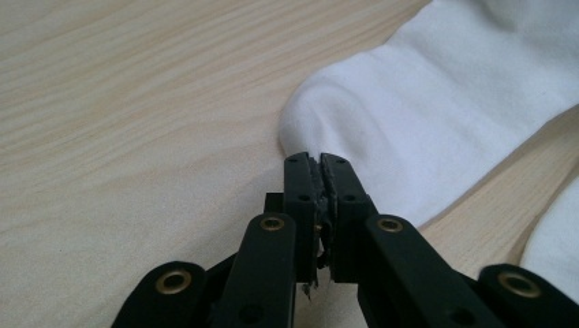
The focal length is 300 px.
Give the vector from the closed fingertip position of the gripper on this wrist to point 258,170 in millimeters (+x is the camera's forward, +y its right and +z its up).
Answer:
(6, -22, 5)

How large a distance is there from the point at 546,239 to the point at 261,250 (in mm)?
118

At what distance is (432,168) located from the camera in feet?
0.36

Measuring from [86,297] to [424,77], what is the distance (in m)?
0.16

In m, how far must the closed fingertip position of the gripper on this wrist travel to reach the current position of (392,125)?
0.04

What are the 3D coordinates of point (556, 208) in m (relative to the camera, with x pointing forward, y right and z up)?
(0.121, 0.110, -0.018)

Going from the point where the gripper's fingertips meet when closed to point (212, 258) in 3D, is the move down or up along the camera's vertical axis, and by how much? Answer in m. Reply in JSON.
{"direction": "down", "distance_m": 0.025}

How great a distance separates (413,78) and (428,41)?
0.091 ft

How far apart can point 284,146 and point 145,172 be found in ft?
0.18

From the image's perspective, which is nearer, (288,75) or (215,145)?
(215,145)

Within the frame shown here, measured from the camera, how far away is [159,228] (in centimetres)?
10.5

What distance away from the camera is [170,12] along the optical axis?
0.509 ft

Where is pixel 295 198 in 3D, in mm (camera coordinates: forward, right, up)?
(75, 2, -9)

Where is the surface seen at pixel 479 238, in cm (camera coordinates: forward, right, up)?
(11.5, 7.5, -2.9)

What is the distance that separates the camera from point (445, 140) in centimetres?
12.0

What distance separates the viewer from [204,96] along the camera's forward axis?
0.436 ft

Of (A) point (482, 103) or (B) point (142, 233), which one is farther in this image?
(A) point (482, 103)

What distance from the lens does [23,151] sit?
0.370 ft

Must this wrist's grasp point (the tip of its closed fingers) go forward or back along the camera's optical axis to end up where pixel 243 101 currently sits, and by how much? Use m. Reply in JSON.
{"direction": "forward", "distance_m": 0.020}

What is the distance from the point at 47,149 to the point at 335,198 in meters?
0.11

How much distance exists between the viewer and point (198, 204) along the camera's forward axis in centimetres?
11.1

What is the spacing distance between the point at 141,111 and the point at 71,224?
0.168 ft

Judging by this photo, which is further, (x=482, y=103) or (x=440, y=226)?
(x=482, y=103)

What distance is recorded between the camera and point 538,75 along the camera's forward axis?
141mm

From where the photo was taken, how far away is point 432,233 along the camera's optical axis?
0.354ft
